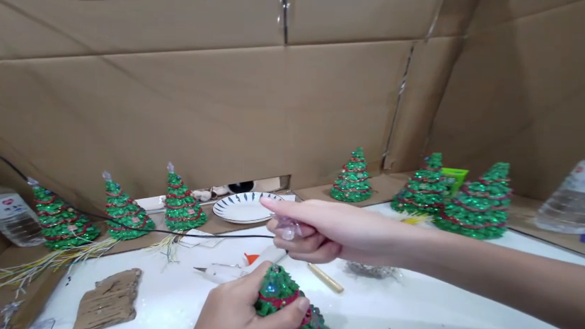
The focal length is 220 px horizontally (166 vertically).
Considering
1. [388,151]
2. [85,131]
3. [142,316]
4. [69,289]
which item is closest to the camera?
[142,316]

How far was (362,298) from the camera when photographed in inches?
11.15

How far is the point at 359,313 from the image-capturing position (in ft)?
0.850

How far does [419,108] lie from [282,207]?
2.347 feet

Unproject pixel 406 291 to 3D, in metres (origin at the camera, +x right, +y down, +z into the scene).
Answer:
(0.158, 0.233, 0.303)

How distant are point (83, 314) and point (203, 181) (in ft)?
1.395

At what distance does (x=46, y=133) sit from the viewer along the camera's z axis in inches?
15.62

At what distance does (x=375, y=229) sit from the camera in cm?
15.7

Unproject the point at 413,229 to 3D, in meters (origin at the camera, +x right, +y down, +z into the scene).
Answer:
(0.081, 0.060, 0.162)

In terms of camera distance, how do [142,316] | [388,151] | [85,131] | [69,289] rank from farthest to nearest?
[388,151]
[85,131]
[69,289]
[142,316]

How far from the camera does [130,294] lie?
252 mm

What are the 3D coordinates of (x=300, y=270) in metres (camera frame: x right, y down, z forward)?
(0.016, 0.226, 0.330)

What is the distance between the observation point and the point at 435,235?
165 millimetres

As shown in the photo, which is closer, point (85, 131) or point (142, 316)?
point (142, 316)

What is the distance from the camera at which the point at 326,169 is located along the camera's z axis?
69.8cm

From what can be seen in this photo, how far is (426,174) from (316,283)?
368 mm

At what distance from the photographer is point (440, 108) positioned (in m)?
0.762

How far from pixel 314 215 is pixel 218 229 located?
0.373 metres

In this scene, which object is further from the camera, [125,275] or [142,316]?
[125,275]

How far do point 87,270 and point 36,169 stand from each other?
0.326m

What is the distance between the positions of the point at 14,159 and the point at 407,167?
1055 millimetres

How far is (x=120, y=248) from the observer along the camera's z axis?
0.364 m
